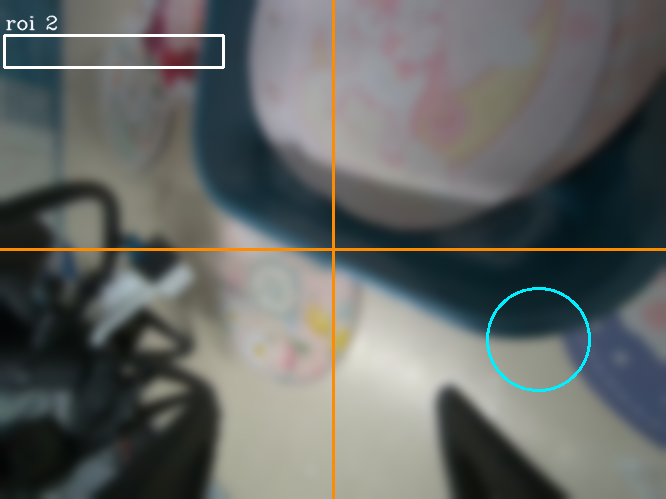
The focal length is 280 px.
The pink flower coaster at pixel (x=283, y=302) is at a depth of 27.1 cm.
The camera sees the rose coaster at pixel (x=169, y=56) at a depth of 31.8 cm.
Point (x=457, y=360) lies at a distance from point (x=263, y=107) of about 23.1 cm.
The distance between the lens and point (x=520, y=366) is 17.9 cm.
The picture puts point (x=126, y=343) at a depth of 24.9 cm.
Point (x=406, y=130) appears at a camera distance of 17.7 cm.
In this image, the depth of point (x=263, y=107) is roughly 22.5 cm.
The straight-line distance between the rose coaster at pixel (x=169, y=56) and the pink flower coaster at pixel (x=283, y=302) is 29.5 cm.
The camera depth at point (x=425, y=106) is 17.0 cm.
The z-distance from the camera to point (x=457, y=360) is 19.7 cm.
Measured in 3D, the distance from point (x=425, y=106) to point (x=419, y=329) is 14.2 cm.
